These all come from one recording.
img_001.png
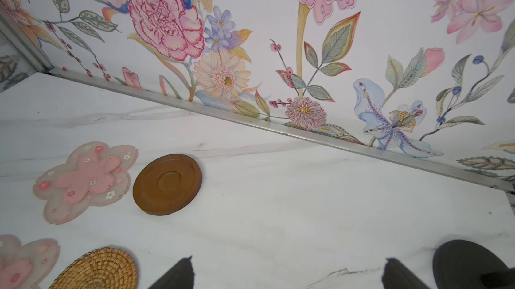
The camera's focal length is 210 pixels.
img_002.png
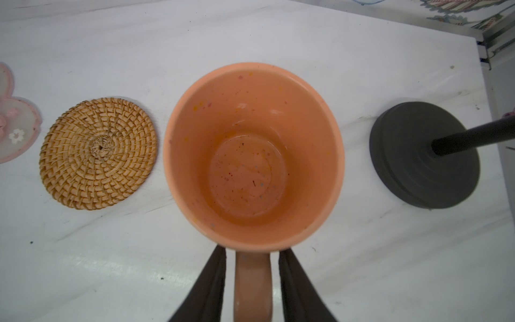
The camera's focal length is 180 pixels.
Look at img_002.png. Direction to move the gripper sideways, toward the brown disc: left.
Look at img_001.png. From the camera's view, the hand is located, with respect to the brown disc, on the right.
